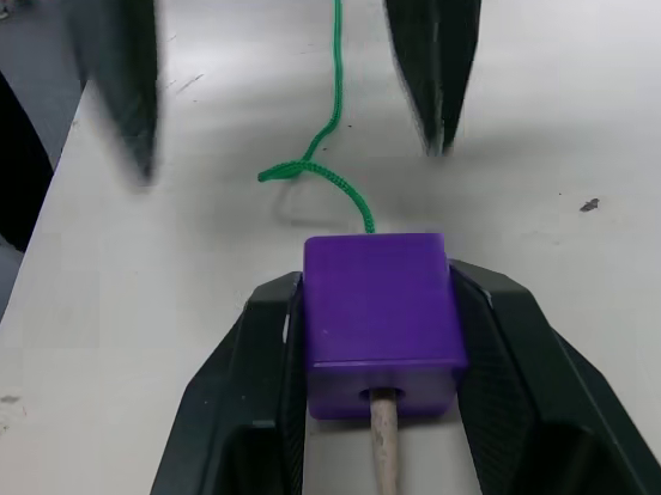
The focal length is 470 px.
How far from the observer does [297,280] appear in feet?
0.292

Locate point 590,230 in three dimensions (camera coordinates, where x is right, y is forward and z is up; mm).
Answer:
(68, 123, 5)

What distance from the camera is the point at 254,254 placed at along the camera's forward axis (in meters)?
0.123

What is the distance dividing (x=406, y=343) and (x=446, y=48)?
5.2cm

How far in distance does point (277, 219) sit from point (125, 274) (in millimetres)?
43

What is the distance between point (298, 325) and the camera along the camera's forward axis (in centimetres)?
7.7

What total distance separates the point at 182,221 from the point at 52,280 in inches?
1.46

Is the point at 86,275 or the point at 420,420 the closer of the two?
the point at 420,420

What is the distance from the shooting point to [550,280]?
0.114 meters

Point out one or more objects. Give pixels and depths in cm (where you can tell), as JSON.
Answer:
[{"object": "purple block", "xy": [381, 321], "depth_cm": 8.2}, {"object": "lace", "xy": [338, 85]}]

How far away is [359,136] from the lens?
0.487 ft

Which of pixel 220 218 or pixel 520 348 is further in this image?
pixel 220 218

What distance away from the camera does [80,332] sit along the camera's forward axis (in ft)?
0.376

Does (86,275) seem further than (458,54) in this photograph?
Yes

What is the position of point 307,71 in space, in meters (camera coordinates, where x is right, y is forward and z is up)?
(-0.009, 0.178, 0.067)

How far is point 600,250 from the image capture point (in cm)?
11.9

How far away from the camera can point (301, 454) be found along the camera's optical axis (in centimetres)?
7.8
